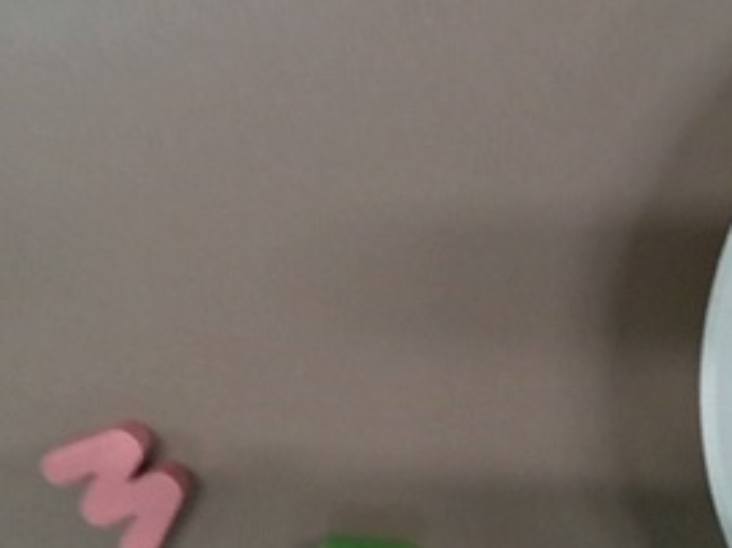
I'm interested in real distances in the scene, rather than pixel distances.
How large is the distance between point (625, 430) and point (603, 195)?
0.186 ft

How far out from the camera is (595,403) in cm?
24.9

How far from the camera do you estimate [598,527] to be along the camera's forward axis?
25.5 cm

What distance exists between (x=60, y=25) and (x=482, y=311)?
0.12m

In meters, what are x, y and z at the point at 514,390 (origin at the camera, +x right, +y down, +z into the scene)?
(0.035, 0.027, 0.250)

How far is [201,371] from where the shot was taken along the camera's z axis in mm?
256

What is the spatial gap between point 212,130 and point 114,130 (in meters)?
0.02

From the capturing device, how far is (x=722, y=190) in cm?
23.6

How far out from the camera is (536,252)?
0.24 meters

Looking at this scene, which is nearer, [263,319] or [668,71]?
[668,71]

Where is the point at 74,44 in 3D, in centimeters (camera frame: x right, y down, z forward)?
(-6.8, -5.4, 24.2)

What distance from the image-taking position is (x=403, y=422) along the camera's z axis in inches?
10.01

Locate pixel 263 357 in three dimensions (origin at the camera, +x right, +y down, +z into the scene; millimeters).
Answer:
(-25, 20, 254)

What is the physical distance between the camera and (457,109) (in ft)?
0.78

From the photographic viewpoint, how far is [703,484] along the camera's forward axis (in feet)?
0.82

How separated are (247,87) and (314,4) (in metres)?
0.03

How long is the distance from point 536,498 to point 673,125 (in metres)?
0.10

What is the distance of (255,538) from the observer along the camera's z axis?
0.866 feet

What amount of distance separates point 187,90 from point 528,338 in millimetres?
99

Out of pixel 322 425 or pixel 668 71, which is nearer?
pixel 668 71
